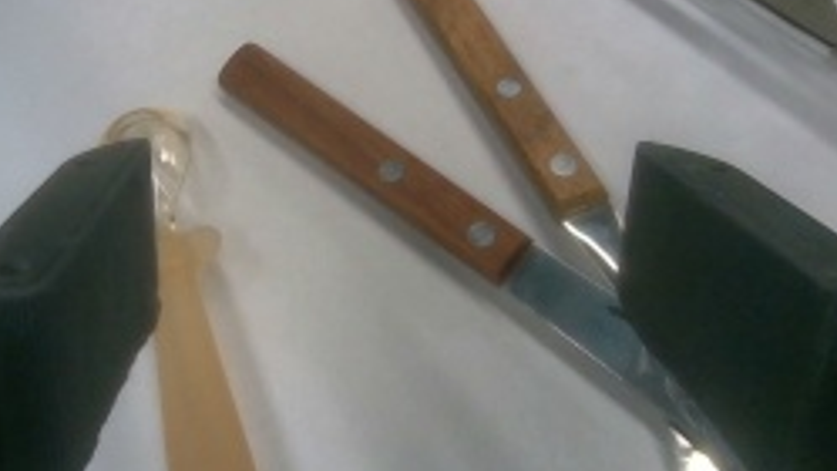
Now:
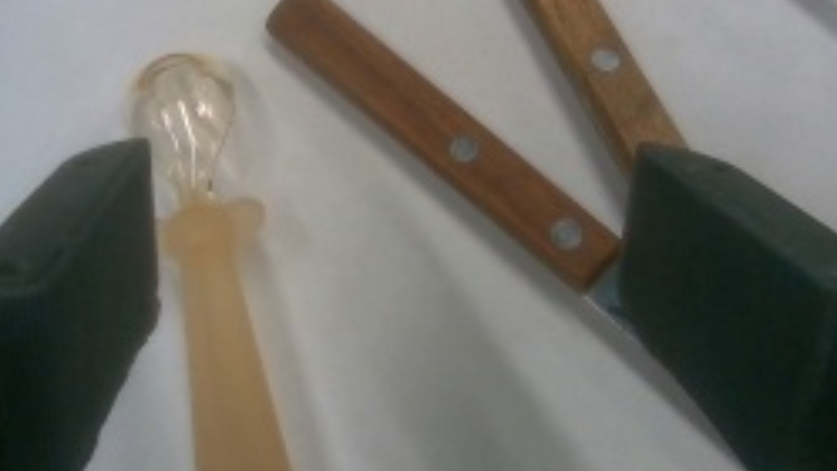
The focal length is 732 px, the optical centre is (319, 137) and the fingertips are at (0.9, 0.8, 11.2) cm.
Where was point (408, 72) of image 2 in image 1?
[342, 111]
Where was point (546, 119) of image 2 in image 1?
[461, 140]
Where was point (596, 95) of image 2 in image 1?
[502, 118]
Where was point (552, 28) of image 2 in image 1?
[464, 65]
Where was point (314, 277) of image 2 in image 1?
[268, 292]
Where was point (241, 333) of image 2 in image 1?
[204, 344]
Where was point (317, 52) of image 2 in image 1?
[263, 100]
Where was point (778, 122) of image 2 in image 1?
[661, 130]
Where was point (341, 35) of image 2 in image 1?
[282, 84]
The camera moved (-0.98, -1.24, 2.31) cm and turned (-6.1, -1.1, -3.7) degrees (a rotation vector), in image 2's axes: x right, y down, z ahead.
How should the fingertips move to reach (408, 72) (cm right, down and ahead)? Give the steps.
Match in image 1: (342, 111)
Lens distortion: small
Without the rotation = (342, 111) rotated by (6.1, 1.1, 3.7) degrees = (361, 34)
Parallax in x = 361 - 408 = -47 px
Pixels from centre = 361 - 319 = 42 px
Depth = (focal length * move right - pixels from centre * move ahead) / parallax = (732 * (-0.98) - 42 * 2.31) / (-47) = (-717.36 - 97.02) / (-47) = -814.38 / (-47) = 17.3 cm
Right of the camera = (x - centre x) * depth / focal length = (408 - 319) * 17.3 / 732 = 2.1 cm
Down from the camera = (y - centre y) * depth / focal length = (72 - 137) * 17.3 / 732 = -1.5 cm
From the fingertips = (right, down, depth) - fingertips = (2.1, -1.5, 17.3) - (0.9, 0.8, 11.2) = (1.2, -2.3, 6.1) cm
Would the fingertips close on that exact spot? no
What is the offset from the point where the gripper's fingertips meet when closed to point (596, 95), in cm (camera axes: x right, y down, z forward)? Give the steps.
Match in image 1: (502, 118)
Lens distortion: small
Without the rotation = (502, 118) rotated by (6.1, 1.1, 3.7) degrees = (522, 52)
Parallax in x = 522 - 596 = -74 px
Pixels from centre = 522 - 319 = 203 px
Depth = (focal length * move right - pixels from centre * move ahead) / parallax = (732 * (-0.98) - 203 * 2.31) / (-74) = (-717.36 - 468.93) / (-74) = -1186.29 / (-74) = 16.0 cm
Right of the camera = (x - centre x) * depth / focal length = (596 - 319) * 16.0 / 732 = 6.1 cm
Down from the camera = (y - centre y) * depth / focal length = (95 - 137) * 16.0 / 732 = -0.9 cm
From the fingertips = (right, down, depth) - fingertips = (6.1, -0.9, 16.0) - (0.9, 0.8, 11.2) = (5.2, -1.7, 4.8) cm
Would the fingertips close on that exact spot? no
